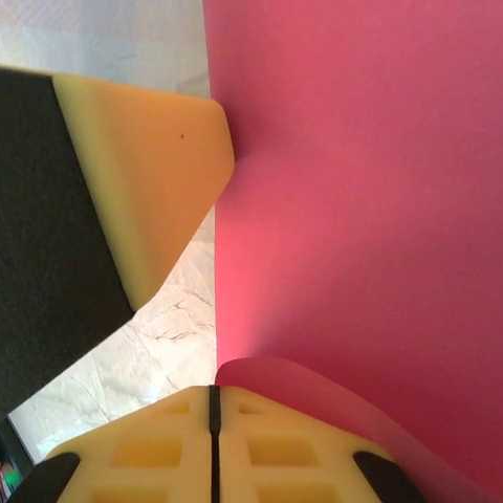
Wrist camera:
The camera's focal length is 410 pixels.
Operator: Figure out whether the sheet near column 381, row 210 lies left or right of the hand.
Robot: right
